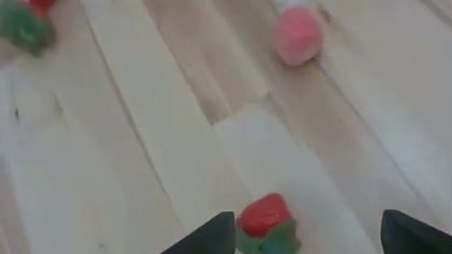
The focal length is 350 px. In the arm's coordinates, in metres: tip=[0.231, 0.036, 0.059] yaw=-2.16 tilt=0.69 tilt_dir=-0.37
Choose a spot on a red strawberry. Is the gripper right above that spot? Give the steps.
Red strawberry: pixel (267, 211)
Going straight down, the gripper lands at: (324, 244)
Error right in the picture ≈ -0.026 m
Error up in the picture ≈ 0.013 m
Picture right, in the arm's axes = (cos(yaw), sin(yaw)) = (cos(-2.16), sin(-2.16)) = (-0.556, -0.831)
Picture up, in the arm's axes = (-sin(yaw), cos(yaw)) = (0.831, -0.556)
Move = error right * picture right + error up * picture up = -0.026 * (-0.556, -0.831) + 0.013 * (0.831, -0.556) = (0.025, 0.014) m
New position = tip + move = (0.231, 0.036) + (0.025, 0.014) = (0.256, 0.050) m
Length of the move = sqrt(0.025^2 + 0.014^2) = 0.029 m
Lined up (within 0.02 m)? 0.029 >= 0.02, so no
